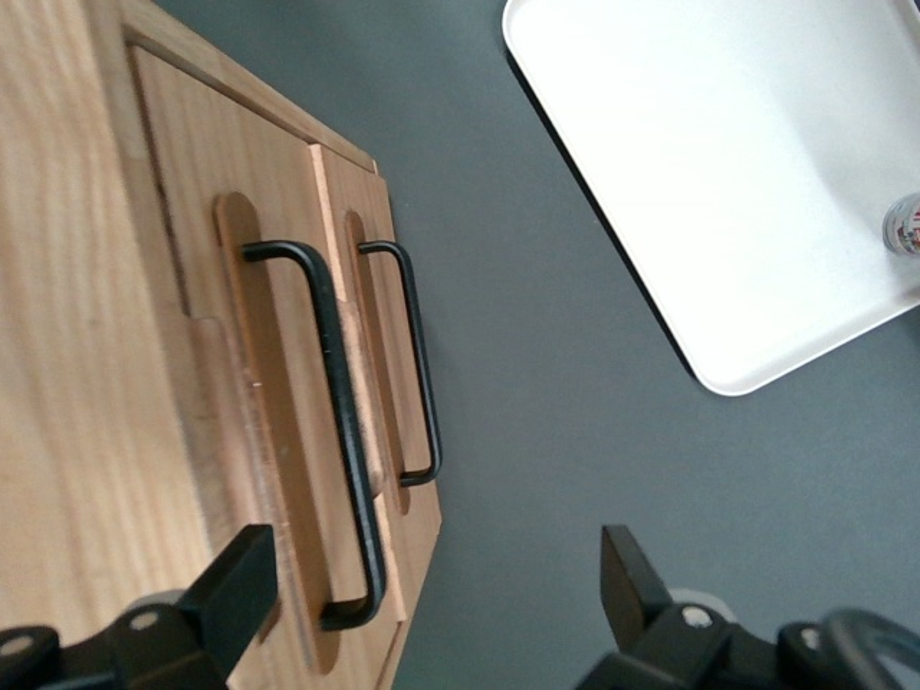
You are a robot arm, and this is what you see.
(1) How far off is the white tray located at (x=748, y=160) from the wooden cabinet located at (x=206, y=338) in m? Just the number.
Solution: 0.435
